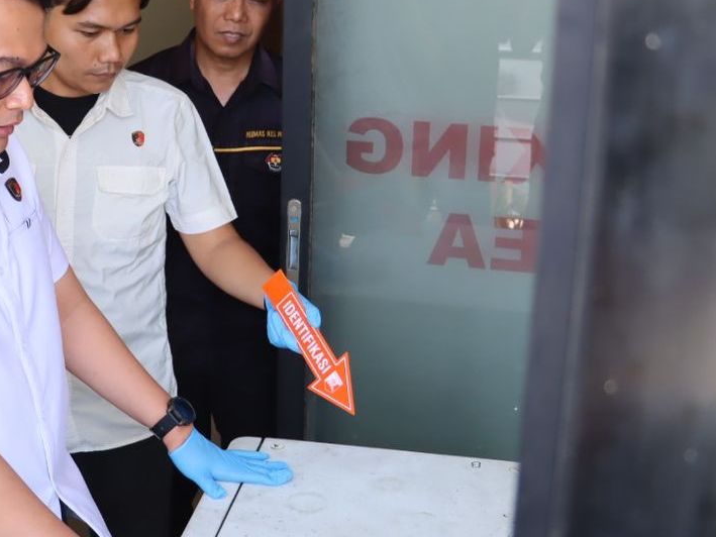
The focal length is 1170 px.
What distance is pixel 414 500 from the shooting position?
1383mm

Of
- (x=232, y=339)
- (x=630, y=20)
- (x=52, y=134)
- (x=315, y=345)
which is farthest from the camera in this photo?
(x=232, y=339)

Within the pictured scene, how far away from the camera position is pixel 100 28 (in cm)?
190

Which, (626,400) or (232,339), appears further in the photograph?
(232,339)

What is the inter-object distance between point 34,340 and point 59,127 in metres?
0.68

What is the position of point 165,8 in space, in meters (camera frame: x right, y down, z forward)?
(-0.68, -0.92, 4.08)

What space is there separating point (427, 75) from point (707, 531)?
67.7 inches

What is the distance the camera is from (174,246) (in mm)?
2308

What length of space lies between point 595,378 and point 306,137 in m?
1.72

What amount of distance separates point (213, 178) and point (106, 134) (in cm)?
21

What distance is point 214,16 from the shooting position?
233cm

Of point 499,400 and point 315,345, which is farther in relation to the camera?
point 499,400

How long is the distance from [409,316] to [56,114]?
0.78 meters

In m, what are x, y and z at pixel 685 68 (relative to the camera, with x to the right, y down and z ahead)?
(0.11, -0.07, 0.42)

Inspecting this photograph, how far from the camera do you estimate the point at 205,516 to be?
1.35 metres

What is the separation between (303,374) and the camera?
2.28 m

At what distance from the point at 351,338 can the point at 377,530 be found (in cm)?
104

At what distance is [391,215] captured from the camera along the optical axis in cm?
224

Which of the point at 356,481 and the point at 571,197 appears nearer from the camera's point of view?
the point at 571,197

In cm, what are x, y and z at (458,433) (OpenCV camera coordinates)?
(20, 33, 236)

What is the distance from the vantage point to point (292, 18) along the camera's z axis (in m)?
2.09

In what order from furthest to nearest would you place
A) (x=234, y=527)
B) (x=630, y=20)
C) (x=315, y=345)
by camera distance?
(x=315, y=345) → (x=234, y=527) → (x=630, y=20)

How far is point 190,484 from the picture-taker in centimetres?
228
